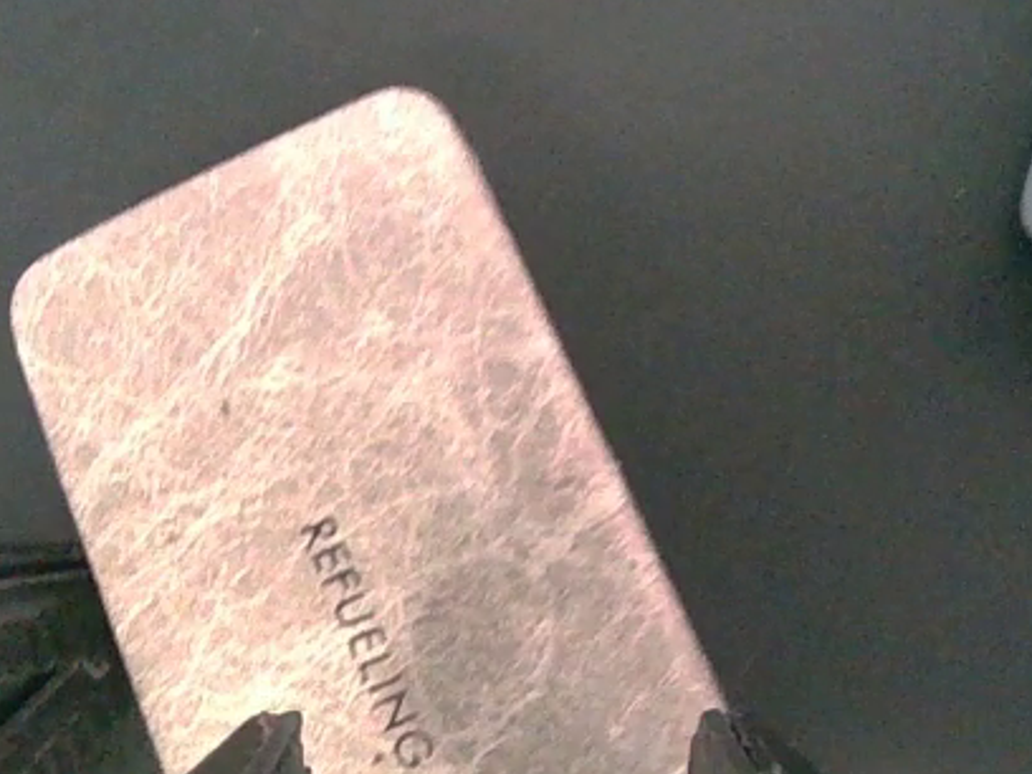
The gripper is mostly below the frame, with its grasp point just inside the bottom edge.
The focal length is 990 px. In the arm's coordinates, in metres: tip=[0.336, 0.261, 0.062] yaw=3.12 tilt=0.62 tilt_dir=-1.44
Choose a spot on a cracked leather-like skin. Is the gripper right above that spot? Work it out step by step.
Cracked leather-like skin: pixel (299, 378)
Going straight down, the gripper lands at: (518, 736)
Error right in the image ≈ -0.026 m
Error up in the image ≈ 0.042 m
Image right, in the arm's axes = (cos(yaw), sin(yaw)) = (cos(3.12), sin(3.12)) = (-1.000, 0.022)
Image up, in the arm's axes = (-sin(yaw), cos(yaw)) = (-0.022, -1.000)
Move = error right · image right + error up · image up = -0.026 · (-1.000, 0.022) + 0.042 · (-0.022, -1.000) = (0.025, -0.043) m
Goal = tip + move = (0.336, 0.261) + (0.025, -0.043) = (0.361, 0.218) m
Length of the move = √(0.025² + (-0.043)²) = 0.050 m
Lined up (within 0.02 m)? 0.050 ≥ 0.02, so no
